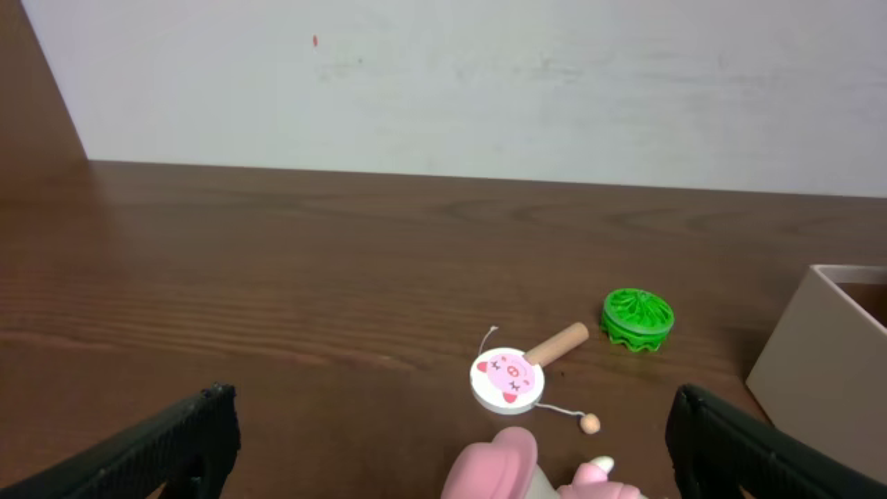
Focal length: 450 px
**How far is it from the fingertips to the wooden handle near column 571, row 337?**
25.9 cm.

**How far do the fingertips need to slide left or right to match up with the pink toy near column 494, row 473?**
Right by 2.1 cm.

**Measure how far the pink toy near column 494, row 473 sits above or below the gripper's centerline in the wrist view.**
Down by 10.6 cm.

**How much more must the gripper move forward for its fingers to be level with the pink toy near column 494, row 473?**
6.6 cm.

